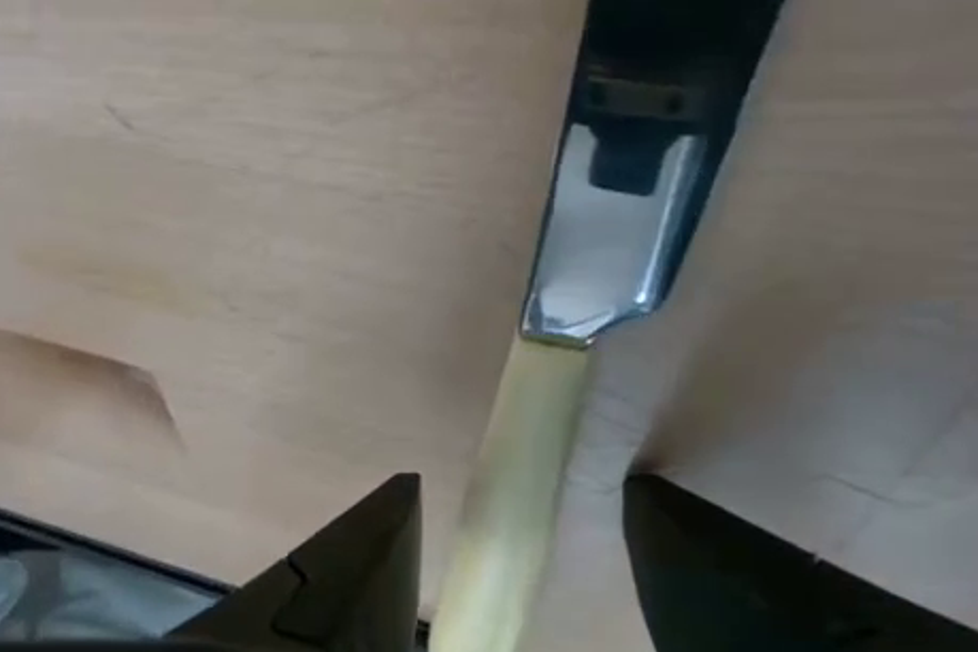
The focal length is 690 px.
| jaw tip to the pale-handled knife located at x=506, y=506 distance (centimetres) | 1.2 |
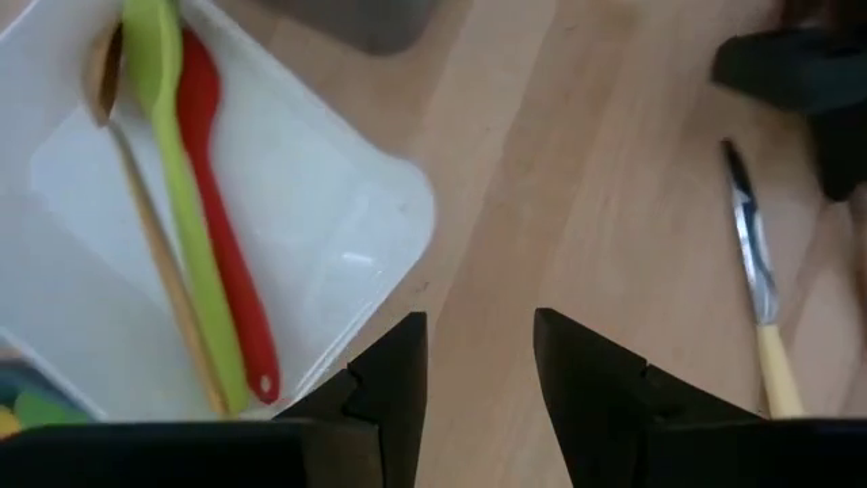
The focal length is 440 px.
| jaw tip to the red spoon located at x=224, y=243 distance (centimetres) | 15.0 |
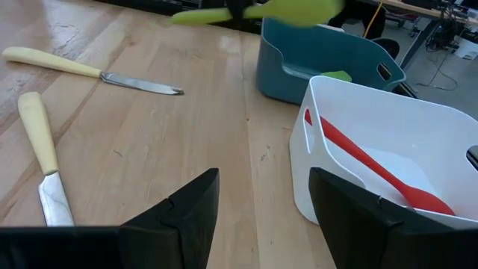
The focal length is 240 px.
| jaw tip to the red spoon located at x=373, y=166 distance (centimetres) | 21.0 |
